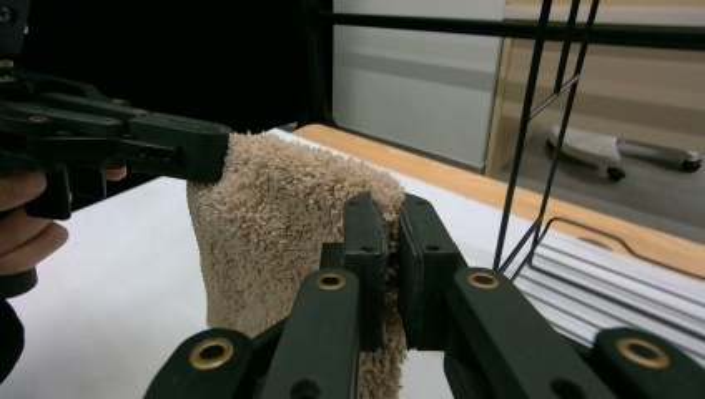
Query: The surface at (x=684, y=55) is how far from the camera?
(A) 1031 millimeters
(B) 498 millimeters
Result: (A) 1031 millimeters
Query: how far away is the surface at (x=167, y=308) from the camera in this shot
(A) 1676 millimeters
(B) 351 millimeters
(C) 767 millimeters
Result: (B) 351 millimeters
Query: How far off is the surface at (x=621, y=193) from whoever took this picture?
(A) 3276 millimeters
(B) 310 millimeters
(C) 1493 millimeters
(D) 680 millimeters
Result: (C) 1493 millimeters
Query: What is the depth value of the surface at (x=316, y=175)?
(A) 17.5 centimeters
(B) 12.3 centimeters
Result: (B) 12.3 centimeters
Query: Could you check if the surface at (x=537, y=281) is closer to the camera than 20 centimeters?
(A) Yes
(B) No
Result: (B) No
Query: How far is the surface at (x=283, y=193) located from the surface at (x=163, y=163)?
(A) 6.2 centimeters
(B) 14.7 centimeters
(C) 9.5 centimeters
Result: (A) 6.2 centimeters
